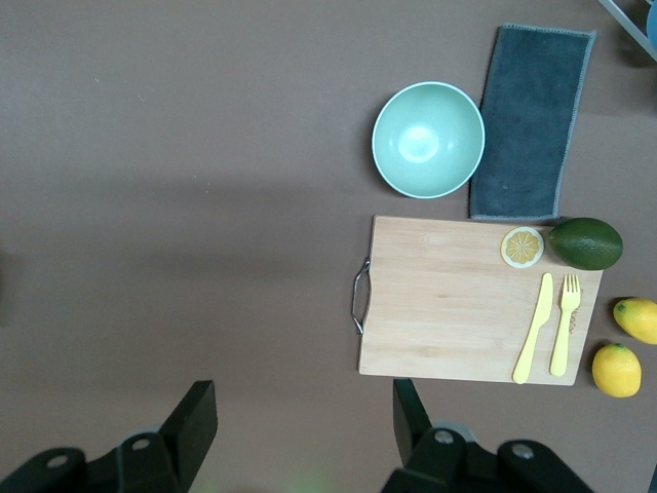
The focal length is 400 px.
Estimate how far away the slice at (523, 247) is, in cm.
55.2
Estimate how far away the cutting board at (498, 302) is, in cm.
58.3
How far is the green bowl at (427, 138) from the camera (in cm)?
46.6
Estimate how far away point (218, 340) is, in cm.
57.8
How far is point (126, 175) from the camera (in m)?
0.518
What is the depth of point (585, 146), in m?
0.519
